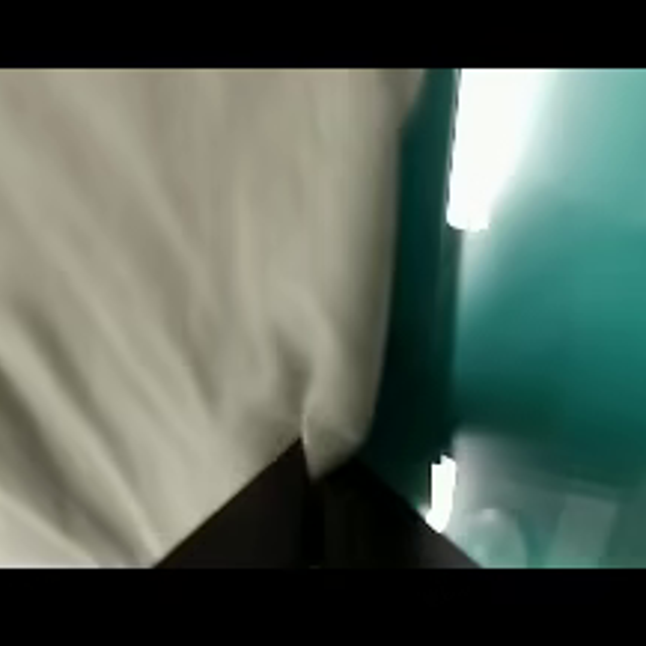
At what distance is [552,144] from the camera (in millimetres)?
112

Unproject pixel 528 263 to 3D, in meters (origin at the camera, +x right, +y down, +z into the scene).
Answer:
(0.036, -0.010, 0.122)

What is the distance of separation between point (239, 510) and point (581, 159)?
82mm

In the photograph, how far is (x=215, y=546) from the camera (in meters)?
0.11

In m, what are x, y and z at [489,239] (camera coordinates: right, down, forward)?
(0.029, -0.015, 0.124)

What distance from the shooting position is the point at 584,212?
0.374 ft

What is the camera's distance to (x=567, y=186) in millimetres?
114

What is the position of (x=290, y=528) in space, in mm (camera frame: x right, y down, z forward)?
(-6, 36, 119)

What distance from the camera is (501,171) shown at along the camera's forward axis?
4.63 inches

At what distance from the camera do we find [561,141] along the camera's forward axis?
0.365 feet

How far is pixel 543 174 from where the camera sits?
0.376 feet

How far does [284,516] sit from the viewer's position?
12.1cm

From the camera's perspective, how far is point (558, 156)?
0.369 feet
